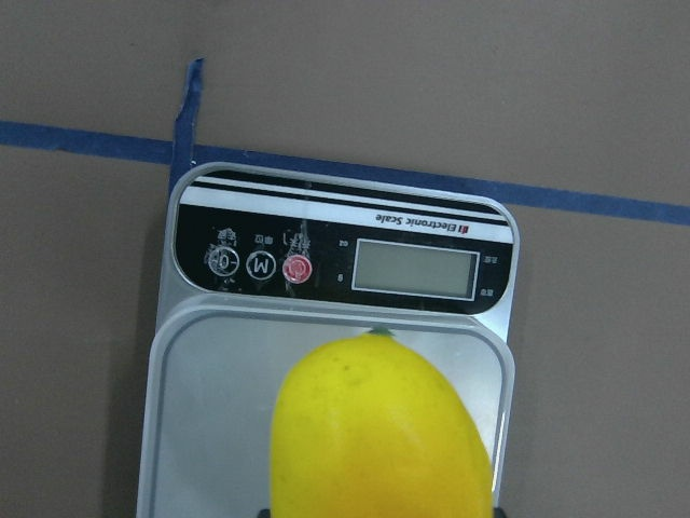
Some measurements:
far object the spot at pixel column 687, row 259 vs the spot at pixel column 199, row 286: spot at pixel column 687, row 259
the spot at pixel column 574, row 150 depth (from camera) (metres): 0.24
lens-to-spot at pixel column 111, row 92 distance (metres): 0.21
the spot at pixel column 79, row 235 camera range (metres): 0.21
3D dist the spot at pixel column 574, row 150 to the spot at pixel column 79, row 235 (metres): 0.23
